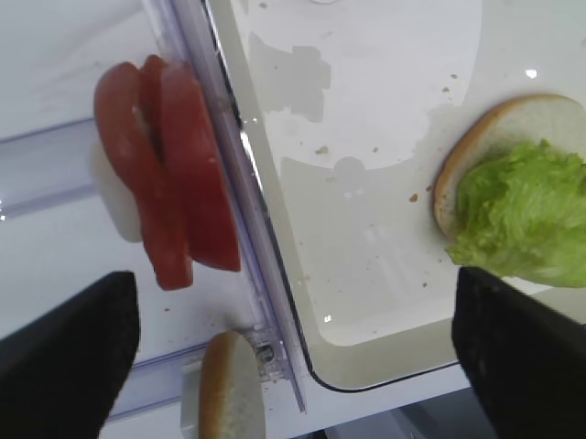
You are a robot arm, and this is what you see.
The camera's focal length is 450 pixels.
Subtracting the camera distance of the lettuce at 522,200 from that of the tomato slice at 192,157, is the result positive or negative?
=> negative
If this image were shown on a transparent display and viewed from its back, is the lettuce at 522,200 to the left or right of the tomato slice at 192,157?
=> left
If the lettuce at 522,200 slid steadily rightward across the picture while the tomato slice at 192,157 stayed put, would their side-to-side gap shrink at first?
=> no
